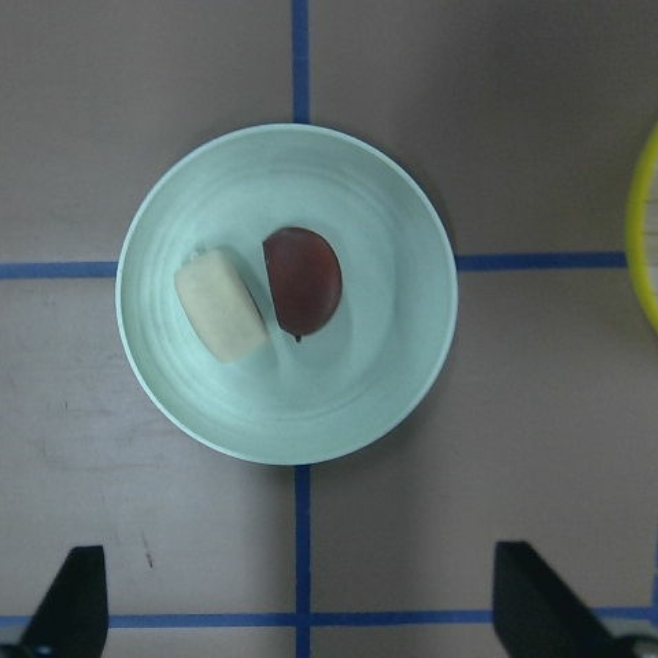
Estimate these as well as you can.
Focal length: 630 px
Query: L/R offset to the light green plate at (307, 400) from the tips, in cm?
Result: right 2.5 centimeters
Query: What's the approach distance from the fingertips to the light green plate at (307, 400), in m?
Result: ~0.227 meters
